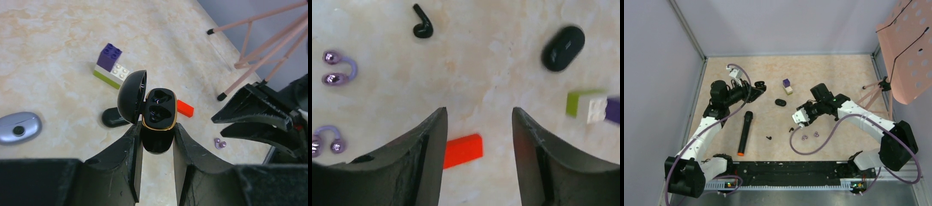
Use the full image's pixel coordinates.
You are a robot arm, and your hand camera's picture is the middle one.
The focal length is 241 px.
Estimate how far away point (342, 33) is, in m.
0.204
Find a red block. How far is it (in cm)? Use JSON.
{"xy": [462, 150], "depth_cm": 26.3}
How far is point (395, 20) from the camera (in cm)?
22.0
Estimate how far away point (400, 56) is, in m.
0.228
